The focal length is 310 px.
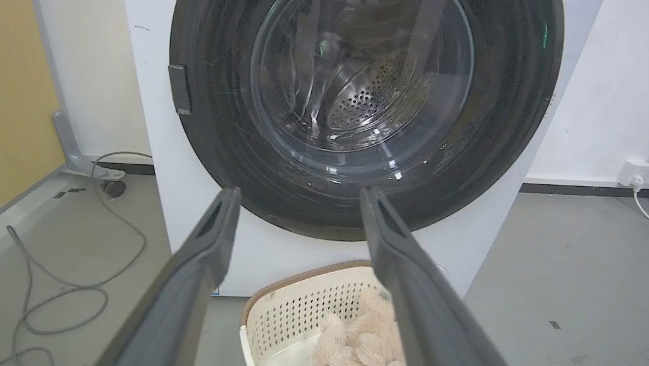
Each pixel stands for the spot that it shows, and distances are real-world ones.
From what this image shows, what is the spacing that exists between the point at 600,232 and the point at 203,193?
4.148ft

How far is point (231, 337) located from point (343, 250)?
0.30 m

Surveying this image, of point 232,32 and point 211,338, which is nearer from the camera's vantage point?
point 232,32

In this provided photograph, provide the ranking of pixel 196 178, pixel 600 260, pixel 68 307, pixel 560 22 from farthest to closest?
pixel 600 260
pixel 68 307
pixel 196 178
pixel 560 22

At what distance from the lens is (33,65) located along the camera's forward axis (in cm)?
81.4

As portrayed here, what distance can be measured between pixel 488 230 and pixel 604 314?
1.542ft

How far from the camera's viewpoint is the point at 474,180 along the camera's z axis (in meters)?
0.49

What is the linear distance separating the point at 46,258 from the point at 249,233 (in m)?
0.61

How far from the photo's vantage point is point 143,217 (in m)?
0.91

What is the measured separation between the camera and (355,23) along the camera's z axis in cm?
42.9

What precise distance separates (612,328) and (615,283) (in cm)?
18.5

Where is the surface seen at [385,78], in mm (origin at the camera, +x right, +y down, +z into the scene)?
(96, -165, 485)

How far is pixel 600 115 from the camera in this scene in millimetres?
1091

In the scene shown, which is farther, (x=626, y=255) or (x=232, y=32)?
(x=626, y=255)

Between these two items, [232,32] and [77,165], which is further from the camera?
[77,165]

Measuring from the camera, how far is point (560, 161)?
117.6 centimetres

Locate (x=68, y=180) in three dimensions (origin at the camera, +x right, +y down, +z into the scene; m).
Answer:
(-0.907, -0.007, 1.009)

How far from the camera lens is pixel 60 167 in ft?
3.12

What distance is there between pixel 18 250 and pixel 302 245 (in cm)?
79.5

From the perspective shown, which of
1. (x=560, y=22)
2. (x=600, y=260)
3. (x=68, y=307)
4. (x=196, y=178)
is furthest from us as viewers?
(x=600, y=260)

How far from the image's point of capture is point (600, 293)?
81.3 centimetres

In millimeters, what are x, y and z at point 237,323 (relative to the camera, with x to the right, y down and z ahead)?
(-186, 302, 648)

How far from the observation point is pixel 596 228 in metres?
1.06
